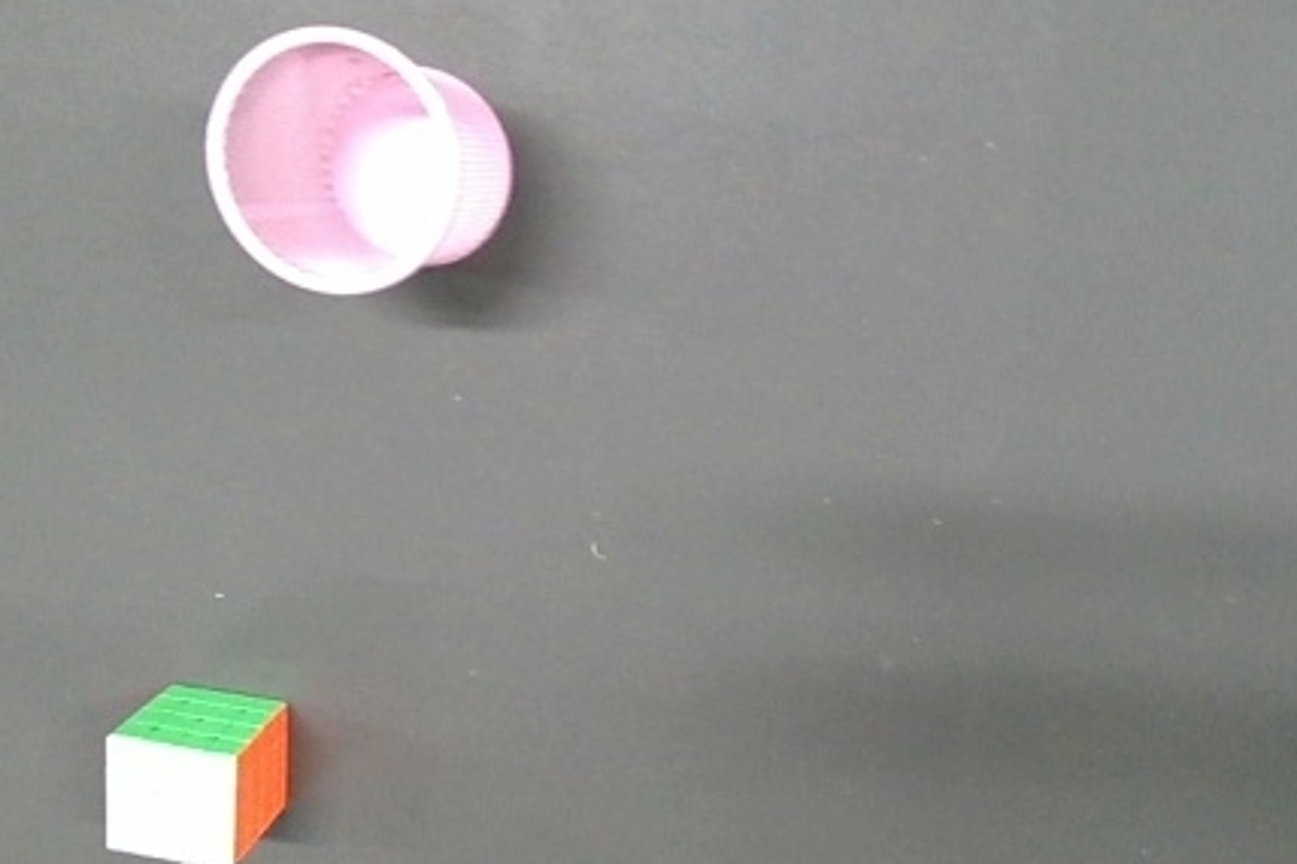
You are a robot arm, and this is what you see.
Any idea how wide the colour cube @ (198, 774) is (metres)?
0.086 m

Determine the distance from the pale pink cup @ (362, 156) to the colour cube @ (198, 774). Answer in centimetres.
28.3 cm

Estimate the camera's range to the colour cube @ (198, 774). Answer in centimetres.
53.0 cm

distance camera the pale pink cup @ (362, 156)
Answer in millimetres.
488 mm

